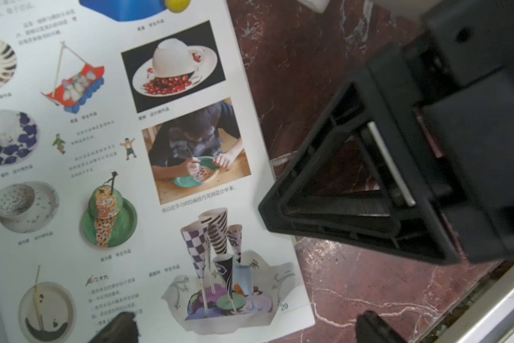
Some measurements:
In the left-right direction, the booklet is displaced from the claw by 10.1 centimetres left.
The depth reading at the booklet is 15.4 centimetres.
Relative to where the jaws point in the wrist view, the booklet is 1.7 centimetres up.
